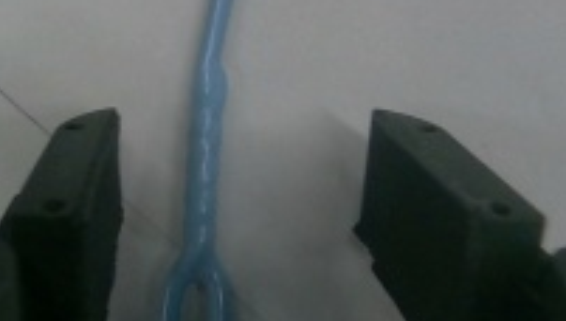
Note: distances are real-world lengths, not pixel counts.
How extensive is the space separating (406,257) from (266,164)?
0.123ft

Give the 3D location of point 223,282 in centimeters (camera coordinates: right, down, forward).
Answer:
(-1.1, 2.2, 11.3)

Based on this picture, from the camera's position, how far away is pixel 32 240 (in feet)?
0.21

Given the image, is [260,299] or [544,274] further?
[260,299]

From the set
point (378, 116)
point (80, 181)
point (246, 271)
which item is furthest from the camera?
point (246, 271)

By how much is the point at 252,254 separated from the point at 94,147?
4.5 cm

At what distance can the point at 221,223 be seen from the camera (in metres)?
0.12

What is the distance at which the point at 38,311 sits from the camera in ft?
0.22

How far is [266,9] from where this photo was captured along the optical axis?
116 mm

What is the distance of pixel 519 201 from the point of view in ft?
0.24

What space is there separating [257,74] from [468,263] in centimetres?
5.7

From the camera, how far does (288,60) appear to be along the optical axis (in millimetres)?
117

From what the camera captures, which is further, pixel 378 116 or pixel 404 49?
pixel 404 49

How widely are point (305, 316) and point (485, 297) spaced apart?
0.05m

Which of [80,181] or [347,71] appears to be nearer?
[80,181]

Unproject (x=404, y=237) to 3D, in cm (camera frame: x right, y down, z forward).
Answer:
(1.6, 1.0, 8.6)

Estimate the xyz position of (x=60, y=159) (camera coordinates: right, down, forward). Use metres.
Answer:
(-0.029, 0.000, 0.076)

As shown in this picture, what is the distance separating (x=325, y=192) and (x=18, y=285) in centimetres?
6.8

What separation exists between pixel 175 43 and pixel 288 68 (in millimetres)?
22

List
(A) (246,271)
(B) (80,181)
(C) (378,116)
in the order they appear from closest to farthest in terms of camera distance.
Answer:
1. (B) (80,181)
2. (C) (378,116)
3. (A) (246,271)

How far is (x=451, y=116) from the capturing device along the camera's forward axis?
120 mm

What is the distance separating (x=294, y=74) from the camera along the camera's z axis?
117 millimetres

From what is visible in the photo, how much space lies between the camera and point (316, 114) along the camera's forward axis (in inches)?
4.61
